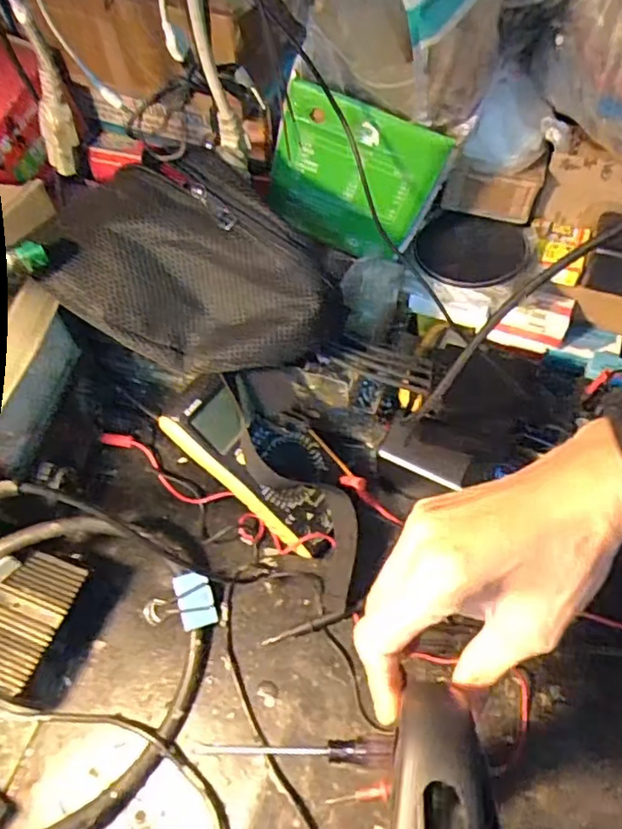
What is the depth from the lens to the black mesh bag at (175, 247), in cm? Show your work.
Opposite edges: (41, 280), (336, 282)
Physical size across the line of sight ~ 21.2 cm
Size in the image = sqrt((336 - 41)**2 + (282 - 280)**2) = 295 px
Focal length ~ 620 px
Distance = focal length * physical size / size in the image = 620 * 21.2 / 295 = 44.6 cm
